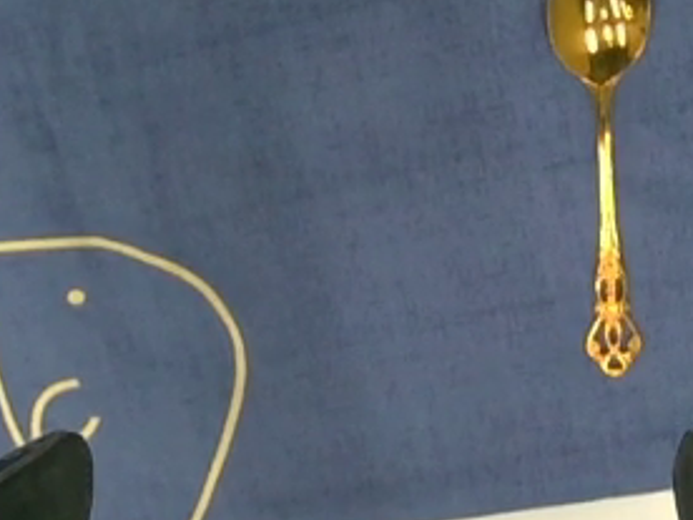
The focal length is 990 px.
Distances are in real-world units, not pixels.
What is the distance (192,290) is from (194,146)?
58 millimetres

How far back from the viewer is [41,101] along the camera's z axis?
1.271ft

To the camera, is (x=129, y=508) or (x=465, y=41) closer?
(x=465, y=41)

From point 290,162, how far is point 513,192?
0.085 meters

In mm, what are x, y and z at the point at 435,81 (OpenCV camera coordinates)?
(33, -64, 358)

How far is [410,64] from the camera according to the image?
0.358 meters

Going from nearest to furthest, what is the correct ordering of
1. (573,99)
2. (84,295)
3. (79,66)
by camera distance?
(573,99) → (79,66) → (84,295)

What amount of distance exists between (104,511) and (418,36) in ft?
0.807

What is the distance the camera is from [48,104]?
1.270 ft

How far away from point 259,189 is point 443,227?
0.235 ft

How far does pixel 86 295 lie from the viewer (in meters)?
0.407

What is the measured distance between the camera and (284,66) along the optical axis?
36.7cm

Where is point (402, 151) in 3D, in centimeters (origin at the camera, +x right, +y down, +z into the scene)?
(2.1, -4.0, 36.7)

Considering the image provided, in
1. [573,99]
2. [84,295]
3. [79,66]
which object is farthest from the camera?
[84,295]

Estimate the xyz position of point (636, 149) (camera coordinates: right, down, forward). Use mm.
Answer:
(105, -40, 352)

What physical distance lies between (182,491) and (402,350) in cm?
11.9

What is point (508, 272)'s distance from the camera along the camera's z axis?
0.373 metres

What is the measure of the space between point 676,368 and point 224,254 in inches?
7.14

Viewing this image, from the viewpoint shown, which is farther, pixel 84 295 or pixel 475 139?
pixel 84 295

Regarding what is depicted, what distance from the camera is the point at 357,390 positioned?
1.307 feet

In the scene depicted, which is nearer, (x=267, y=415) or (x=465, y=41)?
(x=465, y=41)

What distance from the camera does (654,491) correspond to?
15.20 inches

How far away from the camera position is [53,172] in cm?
39.5
